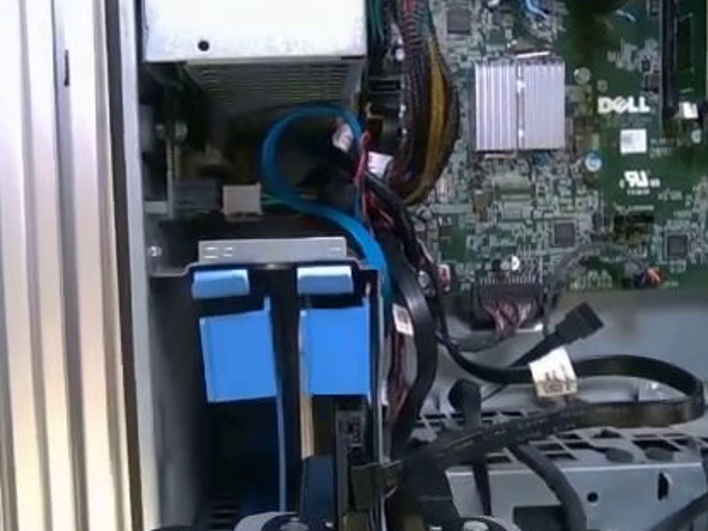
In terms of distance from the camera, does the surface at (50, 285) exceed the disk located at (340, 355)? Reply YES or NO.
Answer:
YES
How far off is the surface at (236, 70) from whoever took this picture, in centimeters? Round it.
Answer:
20
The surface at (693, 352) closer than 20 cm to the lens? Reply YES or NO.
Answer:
NO
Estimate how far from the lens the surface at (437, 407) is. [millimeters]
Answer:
348
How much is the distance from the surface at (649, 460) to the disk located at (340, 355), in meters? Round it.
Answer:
0.15
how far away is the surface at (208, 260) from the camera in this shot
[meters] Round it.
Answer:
0.20
